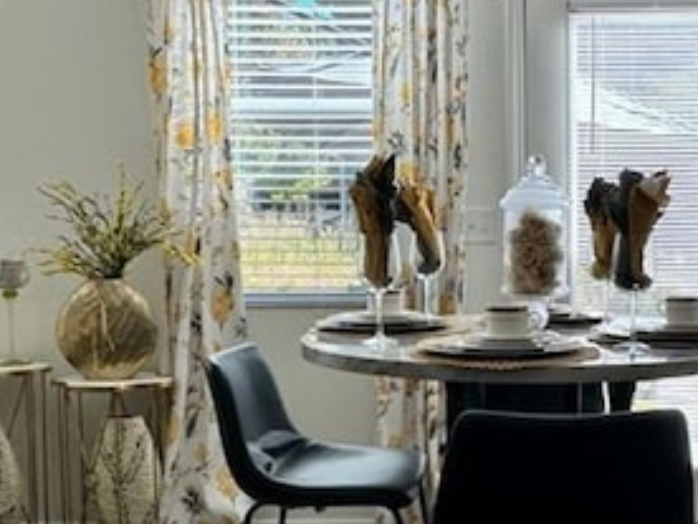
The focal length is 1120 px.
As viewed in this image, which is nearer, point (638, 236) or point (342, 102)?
point (638, 236)

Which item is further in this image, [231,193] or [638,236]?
[231,193]

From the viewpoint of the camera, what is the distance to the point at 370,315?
273 centimetres

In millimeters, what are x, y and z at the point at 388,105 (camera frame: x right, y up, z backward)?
(141, 539, -3915)

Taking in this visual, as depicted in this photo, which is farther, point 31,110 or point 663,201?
point 31,110

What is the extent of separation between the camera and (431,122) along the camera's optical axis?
3.89m

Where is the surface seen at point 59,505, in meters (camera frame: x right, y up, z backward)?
(-1.04, -0.88, -4.20)

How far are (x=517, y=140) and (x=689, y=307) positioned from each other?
5.61 feet

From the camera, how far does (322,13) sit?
4109 mm

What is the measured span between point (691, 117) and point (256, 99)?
1.56 metres

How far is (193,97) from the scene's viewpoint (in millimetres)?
3988

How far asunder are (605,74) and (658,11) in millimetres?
289

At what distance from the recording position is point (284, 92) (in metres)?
4.13

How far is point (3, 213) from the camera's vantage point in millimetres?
4222

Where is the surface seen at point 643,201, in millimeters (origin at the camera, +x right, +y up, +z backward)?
(615, 128, -2299)

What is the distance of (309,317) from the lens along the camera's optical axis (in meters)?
4.11

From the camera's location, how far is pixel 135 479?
12.7 feet

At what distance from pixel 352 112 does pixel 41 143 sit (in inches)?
43.8

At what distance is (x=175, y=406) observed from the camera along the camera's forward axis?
13.1 feet

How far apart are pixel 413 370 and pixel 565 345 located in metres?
0.34

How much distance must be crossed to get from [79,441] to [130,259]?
74cm
